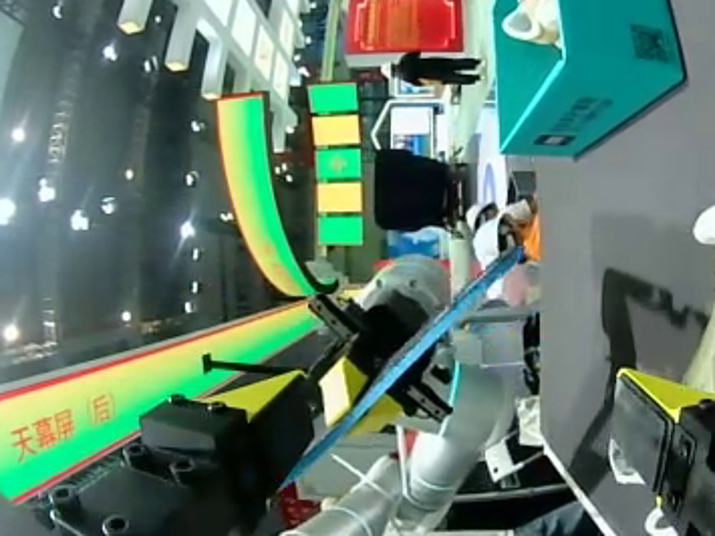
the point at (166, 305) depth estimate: 6.94m
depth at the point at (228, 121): 7.47m
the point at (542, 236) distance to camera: 0.89m
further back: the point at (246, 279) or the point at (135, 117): the point at (246, 279)
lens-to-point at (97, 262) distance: 5.54m
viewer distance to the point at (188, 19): 6.01m
